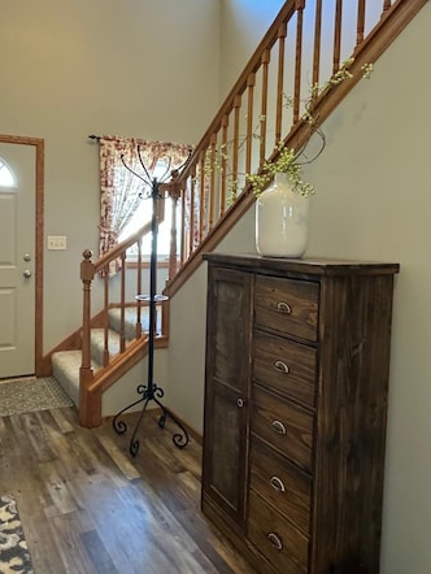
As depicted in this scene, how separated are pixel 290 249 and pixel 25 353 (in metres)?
3.00

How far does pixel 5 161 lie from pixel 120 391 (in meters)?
2.21

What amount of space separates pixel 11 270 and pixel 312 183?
9.27 feet

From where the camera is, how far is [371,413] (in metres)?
1.77

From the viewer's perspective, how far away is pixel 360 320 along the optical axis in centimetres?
168

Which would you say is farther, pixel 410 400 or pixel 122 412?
pixel 122 412

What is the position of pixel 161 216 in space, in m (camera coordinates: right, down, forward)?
(-0.41, -0.53, 3.25)

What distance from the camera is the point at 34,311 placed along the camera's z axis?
392 centimetres

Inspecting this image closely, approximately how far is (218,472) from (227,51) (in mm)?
4167

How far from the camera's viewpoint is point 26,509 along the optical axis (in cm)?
216

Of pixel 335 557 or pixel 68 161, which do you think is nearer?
pixel 335 557

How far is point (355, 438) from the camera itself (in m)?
1.73

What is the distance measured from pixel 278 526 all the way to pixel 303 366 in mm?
637

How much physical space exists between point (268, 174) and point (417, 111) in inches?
23.7

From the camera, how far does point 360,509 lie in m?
1.79

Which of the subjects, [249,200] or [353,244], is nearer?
[353,244]

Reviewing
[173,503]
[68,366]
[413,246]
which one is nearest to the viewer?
[413,246]

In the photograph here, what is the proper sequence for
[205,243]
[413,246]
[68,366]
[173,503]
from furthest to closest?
[68,366]
[205,243]
[173,503]
[413,246]

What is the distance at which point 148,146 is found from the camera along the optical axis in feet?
14.4

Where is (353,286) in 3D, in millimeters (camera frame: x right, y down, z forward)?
(461, -12, 1638)

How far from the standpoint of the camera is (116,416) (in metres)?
3.22

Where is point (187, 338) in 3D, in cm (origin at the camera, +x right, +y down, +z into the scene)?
(-21, 33, 306)

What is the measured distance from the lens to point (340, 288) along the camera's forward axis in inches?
63.1
